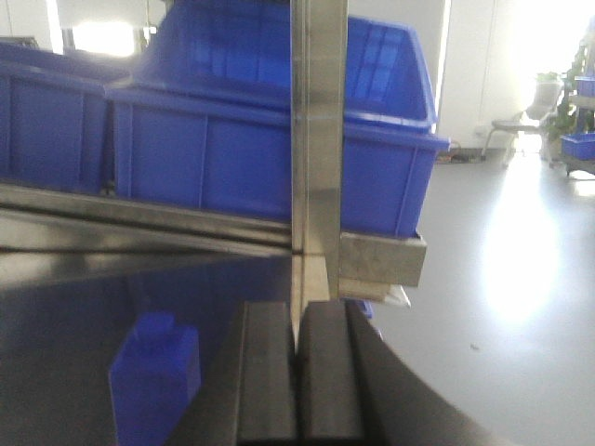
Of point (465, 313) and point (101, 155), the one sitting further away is point (465, 313).
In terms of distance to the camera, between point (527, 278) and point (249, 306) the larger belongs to point (527, 278).
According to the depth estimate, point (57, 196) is 24.7 in from the camera.
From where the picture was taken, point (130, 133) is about 24.5 in away.
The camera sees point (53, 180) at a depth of 27.3 in.
